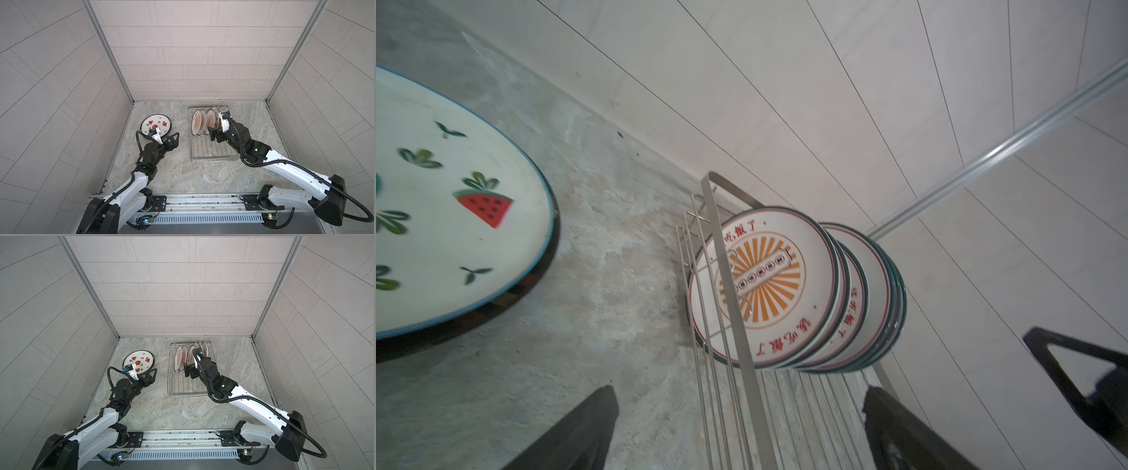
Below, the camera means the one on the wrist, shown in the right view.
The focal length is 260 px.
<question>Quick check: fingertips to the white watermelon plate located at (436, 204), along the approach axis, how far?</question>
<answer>~12.6 cm</answer>
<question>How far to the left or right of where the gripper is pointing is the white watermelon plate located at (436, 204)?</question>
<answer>left: 21.7 cm</answer>
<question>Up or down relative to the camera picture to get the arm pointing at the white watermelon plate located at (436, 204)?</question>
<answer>up</answer>
